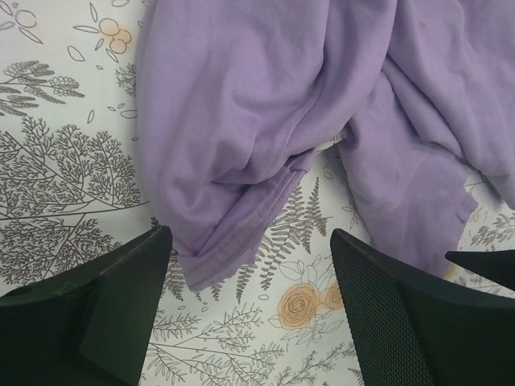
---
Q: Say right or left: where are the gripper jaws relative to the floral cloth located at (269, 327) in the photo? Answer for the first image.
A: left
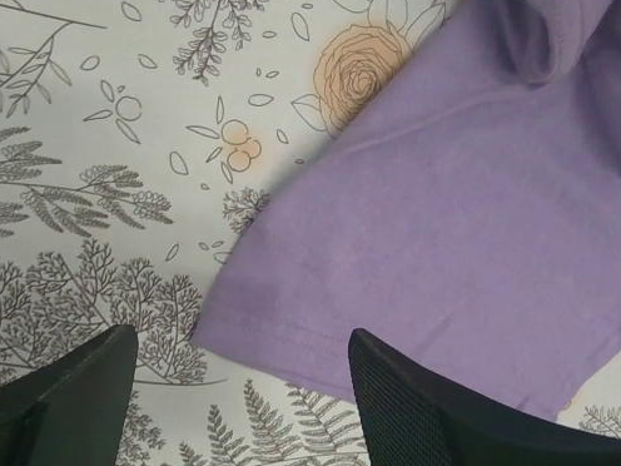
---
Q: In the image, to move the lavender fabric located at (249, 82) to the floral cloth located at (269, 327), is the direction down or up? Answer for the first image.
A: down
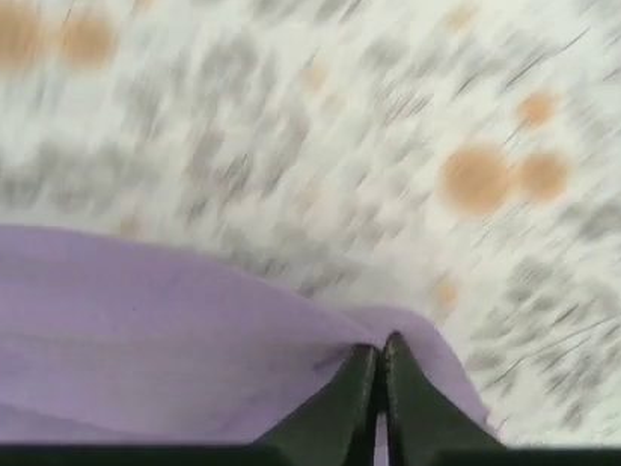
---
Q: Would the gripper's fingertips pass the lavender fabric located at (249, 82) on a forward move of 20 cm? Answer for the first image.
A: Yes.
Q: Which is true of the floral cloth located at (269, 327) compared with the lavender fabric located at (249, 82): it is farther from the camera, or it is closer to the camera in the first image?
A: farther
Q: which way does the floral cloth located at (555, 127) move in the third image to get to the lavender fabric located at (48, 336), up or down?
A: down
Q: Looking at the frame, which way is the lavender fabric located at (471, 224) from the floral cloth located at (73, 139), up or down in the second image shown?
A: down
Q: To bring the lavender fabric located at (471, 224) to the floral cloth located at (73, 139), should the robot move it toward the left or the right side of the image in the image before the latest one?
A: left
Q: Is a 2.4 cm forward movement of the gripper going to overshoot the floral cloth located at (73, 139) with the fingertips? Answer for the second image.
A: No.
